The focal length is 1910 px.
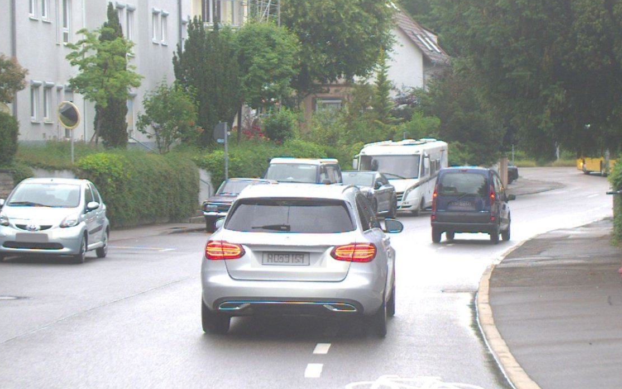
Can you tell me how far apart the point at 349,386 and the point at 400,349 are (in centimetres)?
302

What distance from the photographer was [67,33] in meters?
53.8

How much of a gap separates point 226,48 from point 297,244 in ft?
151

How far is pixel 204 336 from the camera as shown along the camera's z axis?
58.2ft

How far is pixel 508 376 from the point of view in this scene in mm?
14808

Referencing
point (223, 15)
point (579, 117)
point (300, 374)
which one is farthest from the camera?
point (223, 15)

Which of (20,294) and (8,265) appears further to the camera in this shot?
(8,265)

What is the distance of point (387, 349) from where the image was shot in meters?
17.2

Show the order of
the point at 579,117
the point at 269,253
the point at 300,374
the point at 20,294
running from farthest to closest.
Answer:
the point at 579,117, the point at 20,294, the point at 269,253, the point at 300,374

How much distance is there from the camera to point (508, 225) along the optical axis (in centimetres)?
4527

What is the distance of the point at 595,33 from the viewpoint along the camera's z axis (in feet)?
97.7

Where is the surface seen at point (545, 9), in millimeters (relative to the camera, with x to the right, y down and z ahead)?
(3624, -2843, 29839)

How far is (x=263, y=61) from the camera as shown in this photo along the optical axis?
211 ft

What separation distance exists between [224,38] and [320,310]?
4604 cm

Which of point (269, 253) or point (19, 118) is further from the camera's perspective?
point (19, 118)

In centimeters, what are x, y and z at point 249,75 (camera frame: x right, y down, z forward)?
(-202, -388, 6271)

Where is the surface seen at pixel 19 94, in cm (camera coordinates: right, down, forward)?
(-646, -220, 4231)

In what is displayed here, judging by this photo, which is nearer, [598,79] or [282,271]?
[282,271]

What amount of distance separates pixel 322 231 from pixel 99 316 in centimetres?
368

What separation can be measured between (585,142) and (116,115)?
59.8 feet

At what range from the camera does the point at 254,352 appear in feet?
54.4

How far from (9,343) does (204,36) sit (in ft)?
153

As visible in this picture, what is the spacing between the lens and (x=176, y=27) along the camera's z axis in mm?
64766
